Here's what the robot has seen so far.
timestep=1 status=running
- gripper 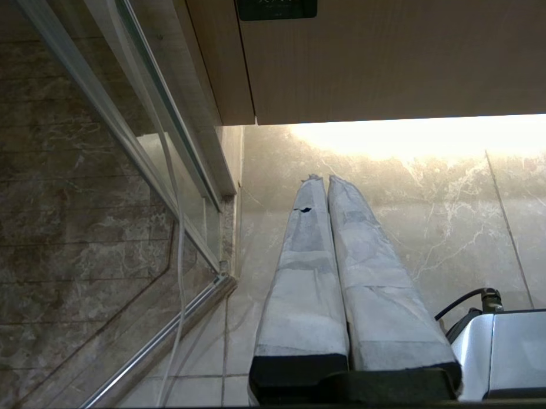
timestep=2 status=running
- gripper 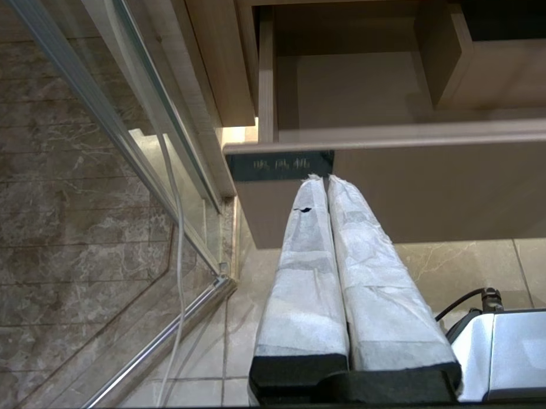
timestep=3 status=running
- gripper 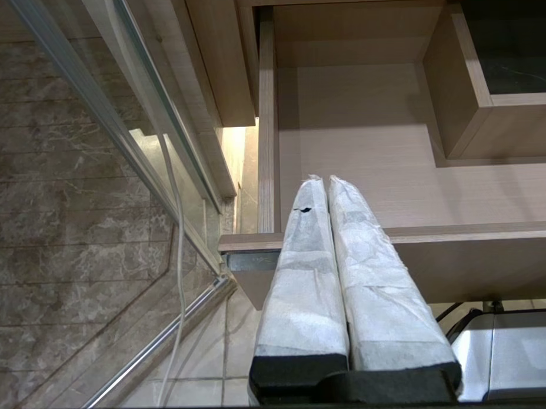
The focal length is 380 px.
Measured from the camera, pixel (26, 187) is 79.3cm away.
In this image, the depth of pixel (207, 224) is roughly 65.3cm.
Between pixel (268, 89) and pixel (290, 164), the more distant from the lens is pixel (290, 164).
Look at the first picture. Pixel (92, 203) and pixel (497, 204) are 80.7cm apart.
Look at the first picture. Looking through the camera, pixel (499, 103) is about 59.8cm away.
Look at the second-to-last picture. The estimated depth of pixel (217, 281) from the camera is 66.8cm.
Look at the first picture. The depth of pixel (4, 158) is 82.9cm.
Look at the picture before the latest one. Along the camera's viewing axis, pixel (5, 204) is 77.5cm out.
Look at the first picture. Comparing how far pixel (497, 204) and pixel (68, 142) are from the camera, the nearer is pixel (497, 204).
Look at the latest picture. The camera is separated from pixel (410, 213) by 49.3cm.
